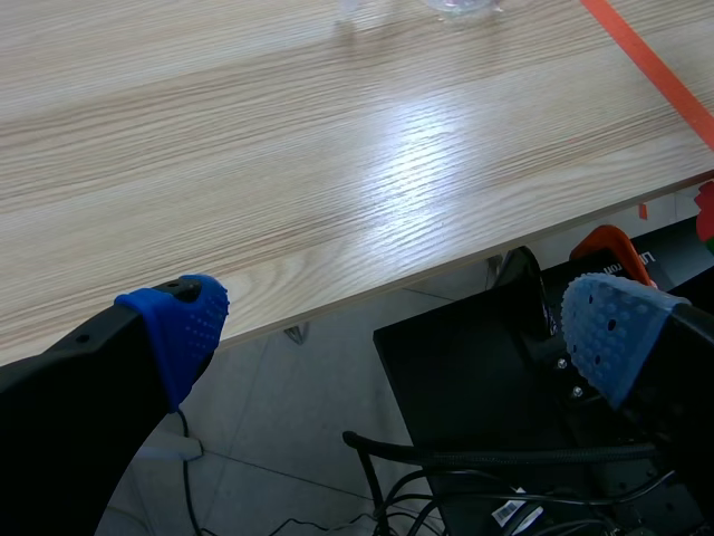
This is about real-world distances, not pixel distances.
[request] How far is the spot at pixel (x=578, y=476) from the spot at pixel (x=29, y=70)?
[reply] 21.4 inches
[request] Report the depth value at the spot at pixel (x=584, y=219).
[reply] 10.6 inches
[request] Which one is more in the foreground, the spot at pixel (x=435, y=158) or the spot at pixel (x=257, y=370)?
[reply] the spot at pixel (x=435, y=158)
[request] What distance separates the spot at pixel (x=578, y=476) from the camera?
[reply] 15.3 inches
